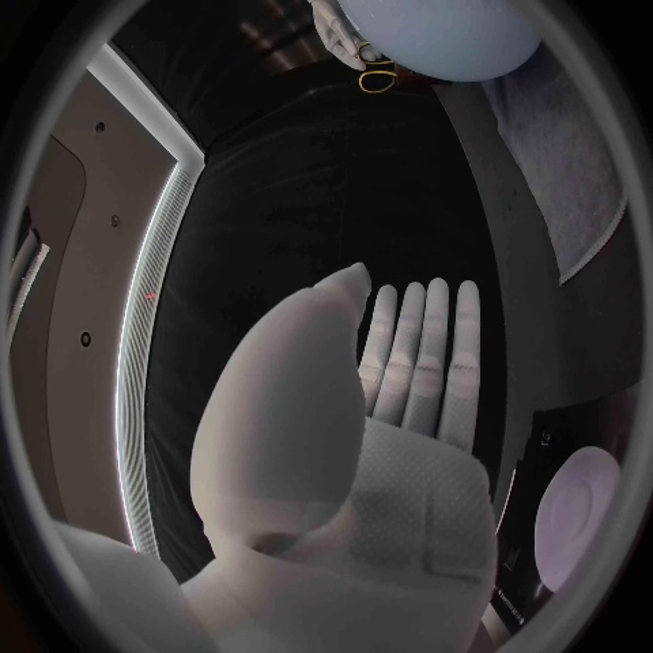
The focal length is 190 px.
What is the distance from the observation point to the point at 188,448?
645 millimetres

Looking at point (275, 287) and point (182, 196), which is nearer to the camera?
point (275, 287)

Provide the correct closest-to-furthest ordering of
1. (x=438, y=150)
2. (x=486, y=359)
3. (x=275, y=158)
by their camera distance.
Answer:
(x=486, y=359) → (x=438, y=150) → (x=275, y=158)

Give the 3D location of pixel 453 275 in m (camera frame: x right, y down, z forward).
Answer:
(0.376, -0.125, 0.477)

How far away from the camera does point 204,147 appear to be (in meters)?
0.99

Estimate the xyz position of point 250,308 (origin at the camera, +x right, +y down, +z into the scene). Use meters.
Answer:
(-0.291, -0.056, 0.654)

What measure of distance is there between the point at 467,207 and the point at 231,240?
0.98 m

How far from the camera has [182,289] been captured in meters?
0.83

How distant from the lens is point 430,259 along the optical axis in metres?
0.50

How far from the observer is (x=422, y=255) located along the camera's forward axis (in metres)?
0.51

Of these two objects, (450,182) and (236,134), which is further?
(236,134)

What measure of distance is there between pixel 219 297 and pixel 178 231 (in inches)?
29.42

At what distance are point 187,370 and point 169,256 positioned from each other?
70.4cm

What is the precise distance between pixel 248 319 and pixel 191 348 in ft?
1.22

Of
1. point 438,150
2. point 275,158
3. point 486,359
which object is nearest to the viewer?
point 486,359

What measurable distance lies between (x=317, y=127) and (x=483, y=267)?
933mm

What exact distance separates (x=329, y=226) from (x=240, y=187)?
0.63 m

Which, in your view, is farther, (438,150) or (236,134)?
(236,134)

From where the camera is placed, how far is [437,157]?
1.813ft

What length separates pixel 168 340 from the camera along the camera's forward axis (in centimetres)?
80.2

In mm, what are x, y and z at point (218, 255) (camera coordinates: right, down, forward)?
(-534, -278, 777)

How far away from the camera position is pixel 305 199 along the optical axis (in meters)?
0.68

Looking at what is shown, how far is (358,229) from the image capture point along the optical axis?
586 mm
